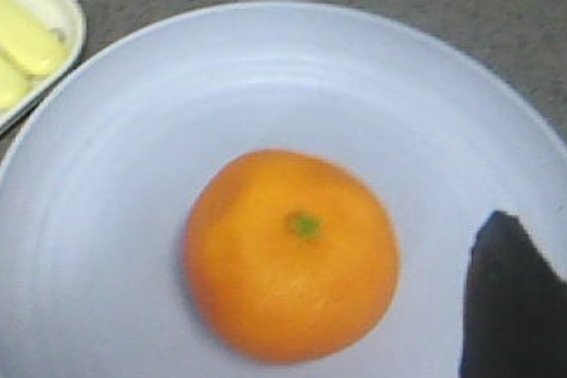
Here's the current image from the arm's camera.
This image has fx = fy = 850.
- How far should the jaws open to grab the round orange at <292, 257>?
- 7.1 centimetres
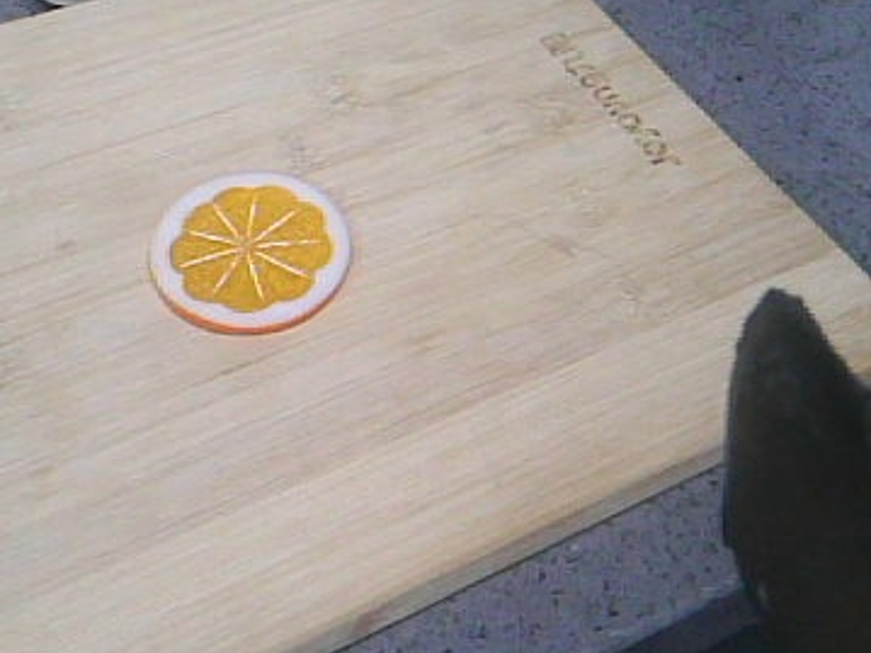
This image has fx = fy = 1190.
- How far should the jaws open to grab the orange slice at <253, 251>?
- 5.7 centimetres
